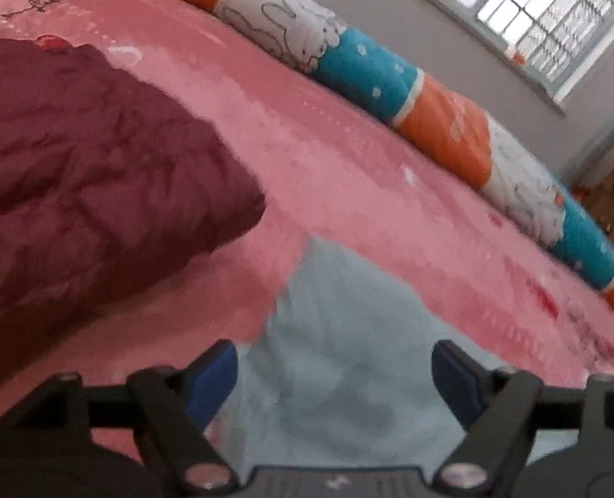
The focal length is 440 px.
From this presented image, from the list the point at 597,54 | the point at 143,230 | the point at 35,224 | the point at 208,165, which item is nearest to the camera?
the point at 35,224

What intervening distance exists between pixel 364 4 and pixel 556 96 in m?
1.136

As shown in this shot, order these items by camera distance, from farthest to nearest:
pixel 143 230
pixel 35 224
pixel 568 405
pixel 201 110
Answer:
1. pixel 201 110
2. pixel 143 230
3. pixel 35 224
4. pixel 568 405

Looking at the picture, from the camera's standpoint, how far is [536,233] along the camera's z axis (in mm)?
918

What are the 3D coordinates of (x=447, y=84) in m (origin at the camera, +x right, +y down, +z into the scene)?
(0.716, -0.854, 2.076)

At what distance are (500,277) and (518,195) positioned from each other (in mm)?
363

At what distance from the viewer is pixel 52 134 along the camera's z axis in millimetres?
227

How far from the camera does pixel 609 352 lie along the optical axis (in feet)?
2.341

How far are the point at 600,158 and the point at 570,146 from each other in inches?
7.52

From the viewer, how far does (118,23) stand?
54.5 cm

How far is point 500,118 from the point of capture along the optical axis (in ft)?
6.911

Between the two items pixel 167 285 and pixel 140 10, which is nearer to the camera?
pixel 167 285

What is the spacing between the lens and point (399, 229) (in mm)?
555

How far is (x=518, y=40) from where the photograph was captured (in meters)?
2.005

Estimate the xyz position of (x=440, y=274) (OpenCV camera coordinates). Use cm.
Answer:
(16.6, 3.2, 53.3)

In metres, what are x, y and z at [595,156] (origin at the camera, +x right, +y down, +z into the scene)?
(1.573, -0.518, 1.999)

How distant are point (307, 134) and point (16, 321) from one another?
0.494 m

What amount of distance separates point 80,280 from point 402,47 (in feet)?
7.152

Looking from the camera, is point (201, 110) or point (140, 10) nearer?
point (201, 110)

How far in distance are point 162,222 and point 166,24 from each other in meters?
0.554

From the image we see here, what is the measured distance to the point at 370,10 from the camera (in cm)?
196.7

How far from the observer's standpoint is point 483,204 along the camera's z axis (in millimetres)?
871

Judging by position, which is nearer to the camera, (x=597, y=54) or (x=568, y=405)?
(x=568, y=405)
